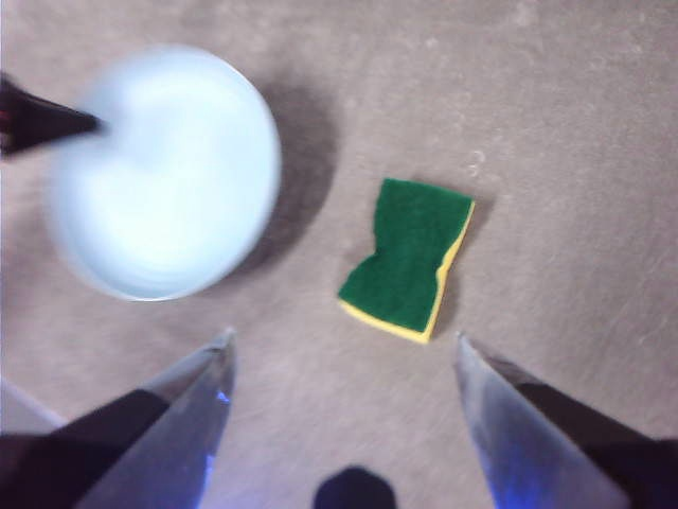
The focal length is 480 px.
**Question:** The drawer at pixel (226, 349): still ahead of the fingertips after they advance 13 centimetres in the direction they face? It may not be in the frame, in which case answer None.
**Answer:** None

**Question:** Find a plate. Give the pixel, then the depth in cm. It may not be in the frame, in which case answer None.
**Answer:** (160, 175), 42.0 centimetres

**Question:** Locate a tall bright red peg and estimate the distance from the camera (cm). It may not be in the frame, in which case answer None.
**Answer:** None

